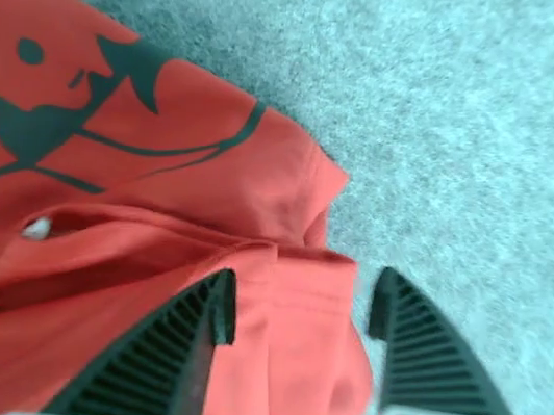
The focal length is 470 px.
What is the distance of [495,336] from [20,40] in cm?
21.1

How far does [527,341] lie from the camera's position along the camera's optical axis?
0.20 meters

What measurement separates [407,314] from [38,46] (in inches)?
5.50

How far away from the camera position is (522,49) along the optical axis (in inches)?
7.69

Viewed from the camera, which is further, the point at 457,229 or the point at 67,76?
the point at 457,229

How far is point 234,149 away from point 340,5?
76mm

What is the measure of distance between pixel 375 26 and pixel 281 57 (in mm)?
41

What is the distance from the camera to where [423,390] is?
0.276 feet

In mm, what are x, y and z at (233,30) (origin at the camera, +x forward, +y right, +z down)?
(181, -17, -68)

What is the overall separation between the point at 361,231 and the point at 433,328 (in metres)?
0.09

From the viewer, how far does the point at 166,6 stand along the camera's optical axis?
0.18 metres

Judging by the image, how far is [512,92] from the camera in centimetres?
19.5

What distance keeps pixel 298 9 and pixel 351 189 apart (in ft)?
0.24

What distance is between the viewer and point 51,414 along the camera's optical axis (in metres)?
0.08

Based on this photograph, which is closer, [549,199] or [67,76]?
[67,76]

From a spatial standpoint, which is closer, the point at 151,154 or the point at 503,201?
the point at 151,154

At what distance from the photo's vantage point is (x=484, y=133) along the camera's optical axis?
19.4cm

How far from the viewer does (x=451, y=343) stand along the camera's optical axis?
9.4cm

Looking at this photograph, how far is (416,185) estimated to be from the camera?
0.19 meters

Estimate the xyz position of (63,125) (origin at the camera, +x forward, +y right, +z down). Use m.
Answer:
(0.158, -0.071, -0.027)

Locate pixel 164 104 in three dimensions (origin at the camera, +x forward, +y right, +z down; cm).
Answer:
(16.2, -3.9, -3.6)
